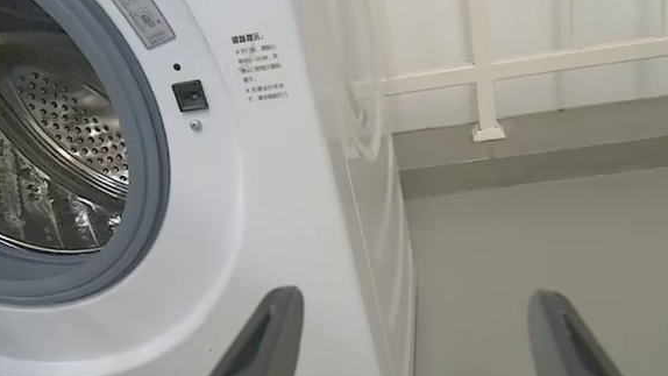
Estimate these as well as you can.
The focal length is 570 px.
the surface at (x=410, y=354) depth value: 717 millimeters
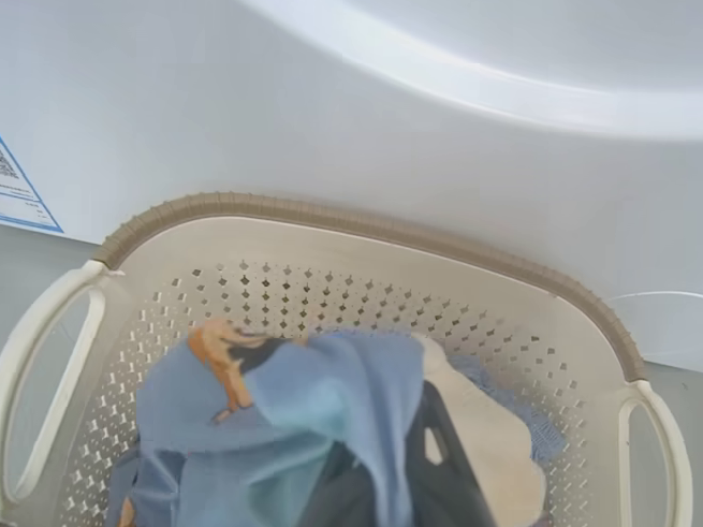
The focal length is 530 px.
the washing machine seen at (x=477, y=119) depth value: 220 millimeters
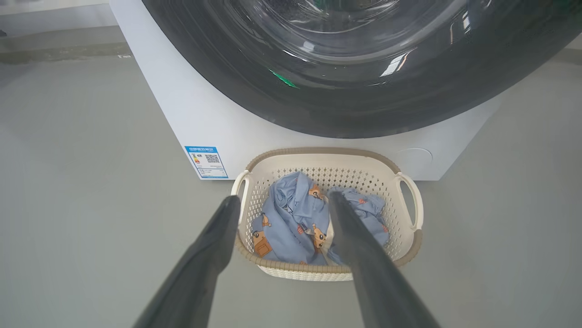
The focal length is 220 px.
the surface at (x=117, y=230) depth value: 475 millimeters
